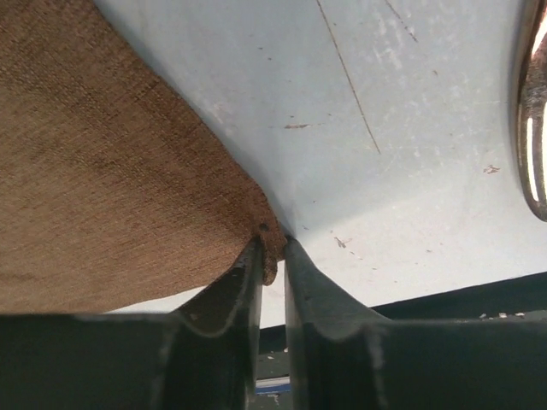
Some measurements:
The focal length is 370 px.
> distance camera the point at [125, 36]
9.1 centimetres
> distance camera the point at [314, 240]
14.7 centimetres
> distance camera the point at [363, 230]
14.0 centimetres
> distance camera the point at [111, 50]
9.2 centimetres
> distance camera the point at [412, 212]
13.1 centimetres
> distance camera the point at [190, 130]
10.9 centimetres
